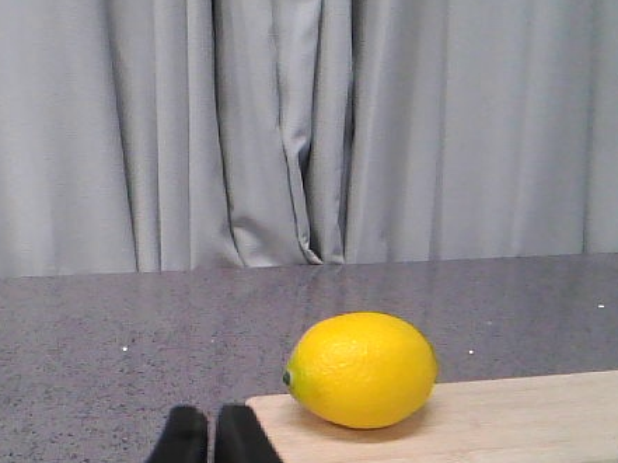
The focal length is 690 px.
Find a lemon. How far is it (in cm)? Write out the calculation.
Location: (362, 369)
Opposite edges: (296, 346), (431, 391)
Apparent span = sqrt((431 - 296)**2 + (391 - 346)**2) = 142 px
Real span ~ 7.8 cm
Distance = focal length * real span / apparent span = 690 * 7.8 / 142 = 37.9 cm
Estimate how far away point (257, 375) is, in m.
0.509
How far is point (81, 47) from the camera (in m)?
0.671
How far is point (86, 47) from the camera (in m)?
0.672
